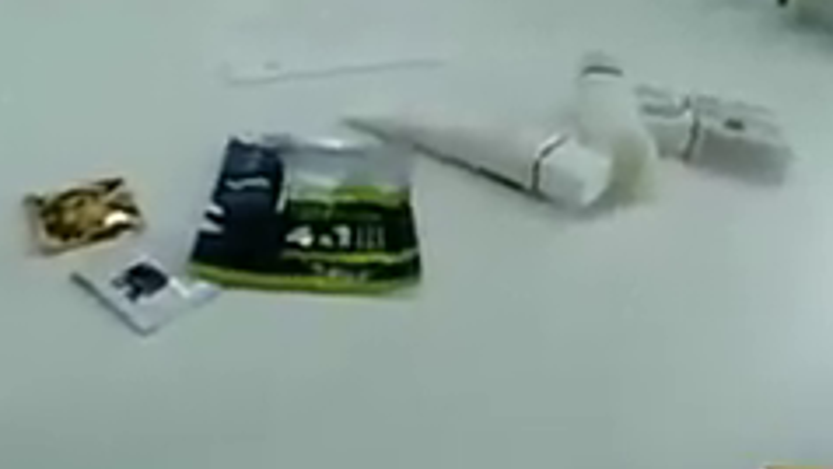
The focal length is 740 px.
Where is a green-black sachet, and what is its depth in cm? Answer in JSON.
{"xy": [306, 215], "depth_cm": 41.2}
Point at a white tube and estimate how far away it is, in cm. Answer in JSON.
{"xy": [481, 145], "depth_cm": 47.1}
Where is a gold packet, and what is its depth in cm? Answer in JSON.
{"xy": [82, 215], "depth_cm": 39.8}
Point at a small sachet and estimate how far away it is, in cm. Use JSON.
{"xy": [145, 292], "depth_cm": 34.4}
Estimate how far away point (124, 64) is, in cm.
61.2
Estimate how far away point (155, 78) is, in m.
0.586
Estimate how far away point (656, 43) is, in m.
0.765
